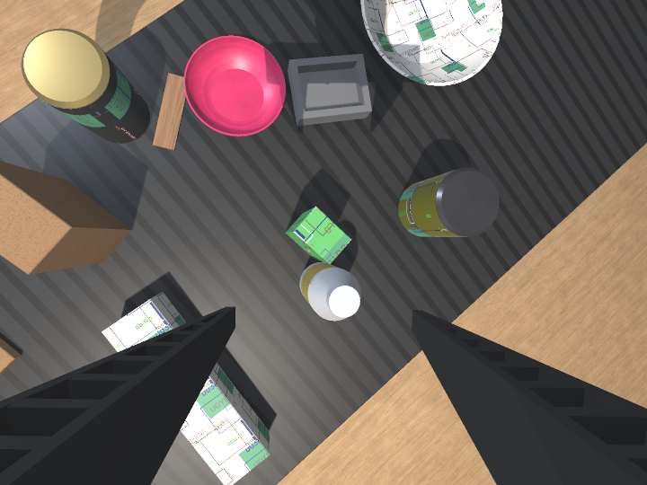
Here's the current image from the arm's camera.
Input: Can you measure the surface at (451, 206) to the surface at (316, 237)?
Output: around 146 mm
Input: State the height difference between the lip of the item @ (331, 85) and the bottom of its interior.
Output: around 19 mm
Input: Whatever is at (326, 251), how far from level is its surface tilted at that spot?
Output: around 1°
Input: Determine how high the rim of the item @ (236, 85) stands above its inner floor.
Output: around 26 mm
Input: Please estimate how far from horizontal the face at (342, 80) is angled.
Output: around 0°
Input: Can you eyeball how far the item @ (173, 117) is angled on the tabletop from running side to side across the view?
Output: around 78°
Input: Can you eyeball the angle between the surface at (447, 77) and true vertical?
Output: around 42°
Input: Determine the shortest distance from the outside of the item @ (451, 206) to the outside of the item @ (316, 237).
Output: around 97 mm
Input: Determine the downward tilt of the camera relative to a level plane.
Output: around 80°
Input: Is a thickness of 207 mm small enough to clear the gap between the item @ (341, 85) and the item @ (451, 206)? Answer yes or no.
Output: no
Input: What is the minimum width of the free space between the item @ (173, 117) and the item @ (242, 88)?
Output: around 15 mm
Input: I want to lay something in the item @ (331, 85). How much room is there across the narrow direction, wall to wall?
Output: around 54 mm
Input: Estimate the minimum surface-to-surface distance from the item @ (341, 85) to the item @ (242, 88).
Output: around 10 mm
